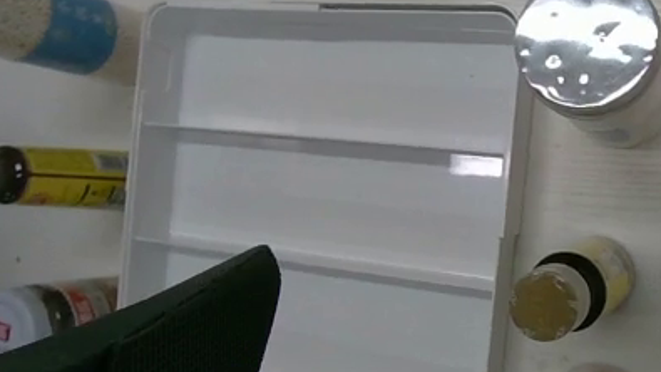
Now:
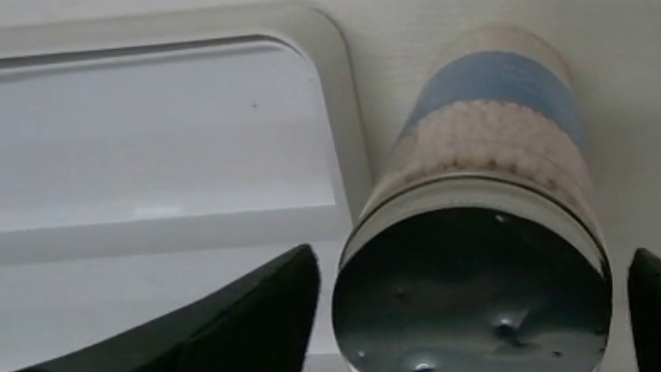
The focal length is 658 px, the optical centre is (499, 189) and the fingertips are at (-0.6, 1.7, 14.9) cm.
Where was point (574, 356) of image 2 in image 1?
[636, 59]
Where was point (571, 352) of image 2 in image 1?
[632, 55]
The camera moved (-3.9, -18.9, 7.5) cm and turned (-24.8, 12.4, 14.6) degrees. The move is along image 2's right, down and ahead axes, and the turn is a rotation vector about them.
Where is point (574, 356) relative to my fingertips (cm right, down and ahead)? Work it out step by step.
Match in image 1: (636, 59)
Lens distortion: small
With the camera's turn undone = (636, 59) rotated by (24.8, -12.4, -14.6) degrees = (419, -300)
Parallax in y = -300 - 356 = -656 px
Pixels from centre = -300 - 189 = -489 px
Depth = (focal length * move down - pixels from centre * move ahead) / parallax = (658 * (-18.9) - (-489) * 7.5) / (-656) = (-12436.2 - (-3667.5)) / (-656) = -8768.7 / (-656) = 13.4 cm
Right of the camera = (x - centre x) * depth / focal length = (574 - 499) * 13.4 / 658 = 1.5 cm
Down from the camera = (y - centre y) * depth / focal length = (356 - 189) * 13.4 / 658 = 3.4 cm
Offset = (right, down, depth) - fingertips = (1.5, 3.4, 13.4) - (-0.6, 1.7, 14.9) = (2.1, 1.7, -1.5) cm
Between the fingers? maybe
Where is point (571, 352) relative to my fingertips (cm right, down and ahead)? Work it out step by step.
Match in image 1: (632, 55)
Lens distortion: small
With the camera's turn undone = (632, 55) rotated by (24.8, -12.4, -14.6) degrees = (413, -305)
Parallax in y = -305 - 352 = -657 px
Pixels from centre = -305 - 189 = -494 px
Depth = (focal length * move down - pixels from centre * move ahead) / parallax = (658 * (-18.9) - (-494) * 7.5) / (-657) = (-12436.2 - (-3705)) / (-657) = -8731.2 / (-657) = 13.3 cm
Right of the camera = (x - centre x) * depth / focal length = (571 - 499) * 13.3 / 658 = 1.5 cm
Down from the camera = (y - centre y) * depth / focal length = (352 - 189) * 13.3 / 658 = 3.3 cm
Offset = (right, down, depth) - fingertips = (1.5, 3.3, 13.3) - (-0.6, 1.7, 14.9) = (2.1, 1.6, -1.6) cm
Between the fingers? maybe
